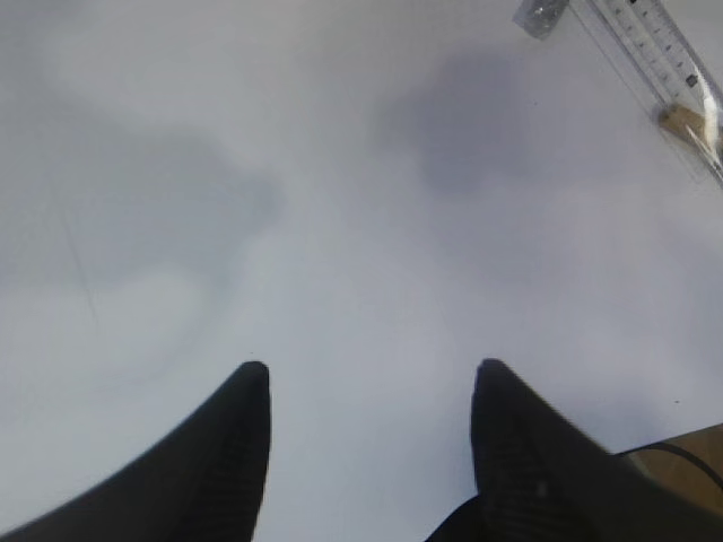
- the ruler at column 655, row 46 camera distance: 0.285 m
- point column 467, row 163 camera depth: 0.276 m
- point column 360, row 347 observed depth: 0.273 m
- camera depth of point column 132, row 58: 0.245 m
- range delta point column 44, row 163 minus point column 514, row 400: 0.144 m
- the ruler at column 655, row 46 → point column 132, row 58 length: 0.254 m
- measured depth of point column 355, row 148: 0.265 m
